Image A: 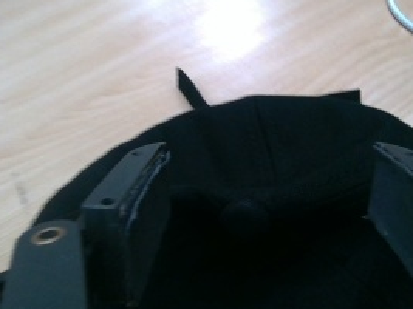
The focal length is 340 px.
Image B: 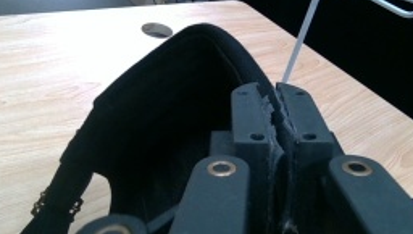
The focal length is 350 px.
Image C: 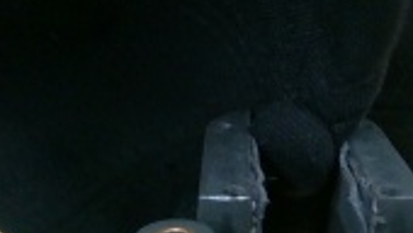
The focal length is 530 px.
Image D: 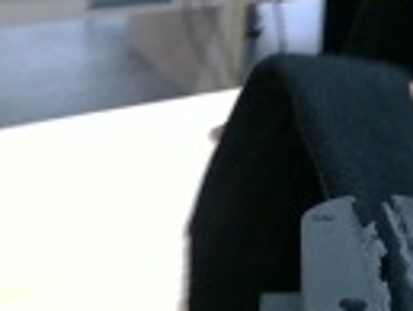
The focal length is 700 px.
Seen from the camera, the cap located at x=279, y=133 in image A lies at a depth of 18.7 cm.
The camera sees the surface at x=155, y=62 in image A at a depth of 28.8 cm.
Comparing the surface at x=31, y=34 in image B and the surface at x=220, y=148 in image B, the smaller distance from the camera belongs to the surface at x=220, y=148 in image B.
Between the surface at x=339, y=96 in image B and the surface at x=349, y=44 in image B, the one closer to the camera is the surface at x=339, y=96 in image B.
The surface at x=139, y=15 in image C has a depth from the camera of 9.3 cm.
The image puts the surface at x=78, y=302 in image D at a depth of 41.2 cm.
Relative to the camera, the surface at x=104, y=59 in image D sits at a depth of 223.5 cm.
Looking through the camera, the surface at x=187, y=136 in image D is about 59.7 cm away.
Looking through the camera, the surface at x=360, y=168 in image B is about 7.1 cm away.
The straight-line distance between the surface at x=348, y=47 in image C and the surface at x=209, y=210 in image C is 3.6 cm.
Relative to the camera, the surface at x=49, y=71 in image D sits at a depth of 213.0 cm.
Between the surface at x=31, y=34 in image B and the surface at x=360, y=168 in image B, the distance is 49.1 cm.
